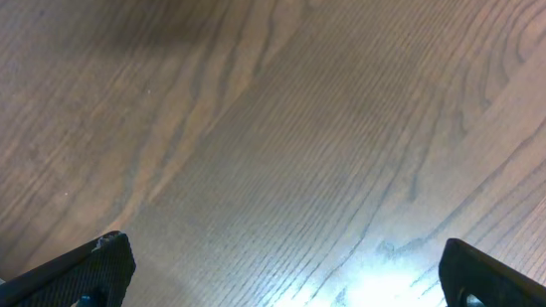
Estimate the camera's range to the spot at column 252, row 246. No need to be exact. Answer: 285 millimetres
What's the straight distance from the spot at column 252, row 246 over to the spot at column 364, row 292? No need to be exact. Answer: 110 millimetres
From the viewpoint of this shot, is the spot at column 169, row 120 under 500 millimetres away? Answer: yep
